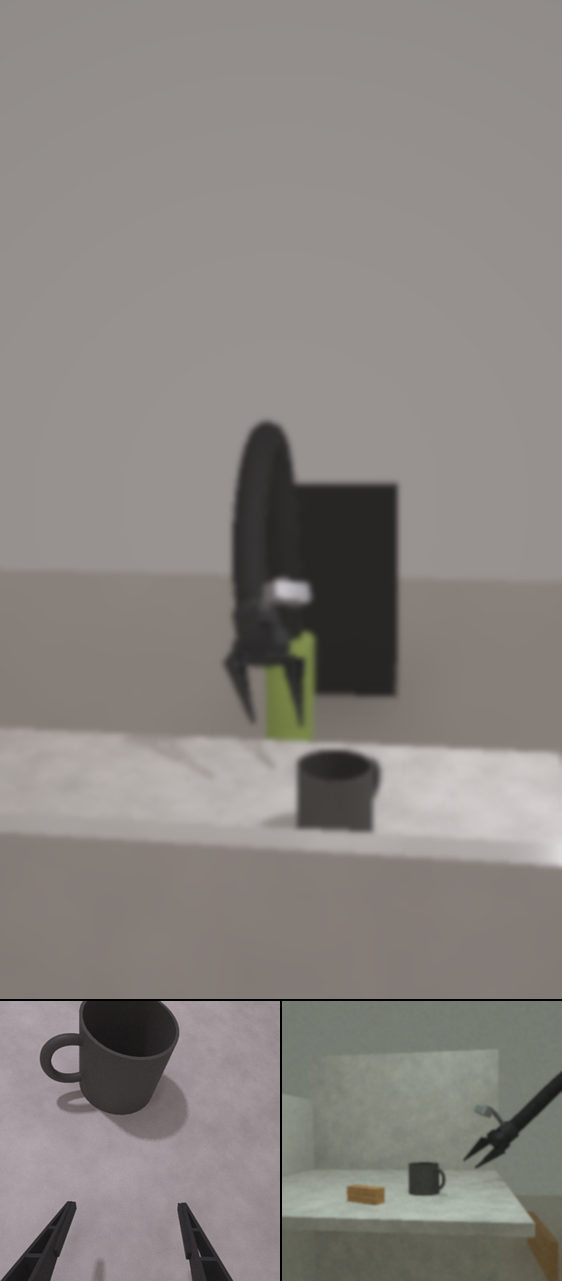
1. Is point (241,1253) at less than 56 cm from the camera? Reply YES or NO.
YES
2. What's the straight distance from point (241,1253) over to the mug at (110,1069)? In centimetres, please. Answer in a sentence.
The actual distance between point (241,1253) and the mug at (110,1069) is close to 21 cm.
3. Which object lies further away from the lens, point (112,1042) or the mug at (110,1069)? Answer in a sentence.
Comparing point (112,1042) with the mug at (110,1069), the object at greater depth is point (112,1042).
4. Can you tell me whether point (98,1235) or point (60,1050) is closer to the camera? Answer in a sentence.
Weighing point (98,1235) against point (60,1050) for camera distance, the nearer is point (98,1235).
